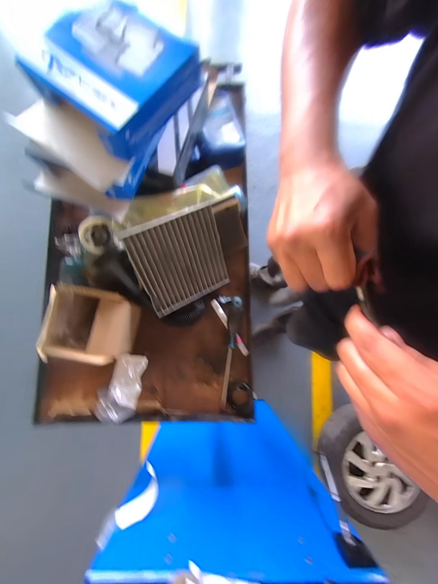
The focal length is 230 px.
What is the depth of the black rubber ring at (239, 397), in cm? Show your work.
Edges: (240, 382), (240, 413)
Real span ≈ 7.0 cm
Span in pixels = 413 − 382 = 31 px
Distance = focal length × real span ÷ span in pixels = 230 × 7.0 ÷ 31 = 51.9 cm
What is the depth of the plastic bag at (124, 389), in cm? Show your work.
Edges: (131, 354), (111, 422)
Real span ≈ 15.2 cm
Span in pixels = √((131 − 111)² + (422 − 354)²) = 71 px
Distance = focal length × real span ÷ span in pixels = 230 × 15.2 ÷ 71 = 49.2 cm
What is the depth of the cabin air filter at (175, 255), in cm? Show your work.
Edges: (124, 250), (232, 196)
Real span ≈ 25.3 cm
Span in pixels = √((232 − 124)² + (250 − 196)²) = 121 px
Distance = focal length × real span ÷ span in pixels = 230 × 25.3 ÷ 121 = 48.1 cm
